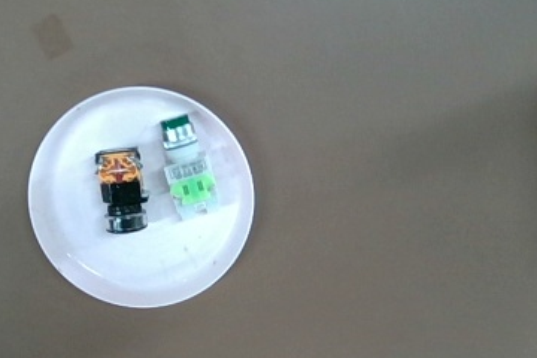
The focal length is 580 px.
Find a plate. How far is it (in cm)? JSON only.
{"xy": [163, 264], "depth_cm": 50.4}
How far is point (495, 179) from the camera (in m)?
0.491
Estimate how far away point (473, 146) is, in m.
0.483
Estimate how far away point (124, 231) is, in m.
0.467
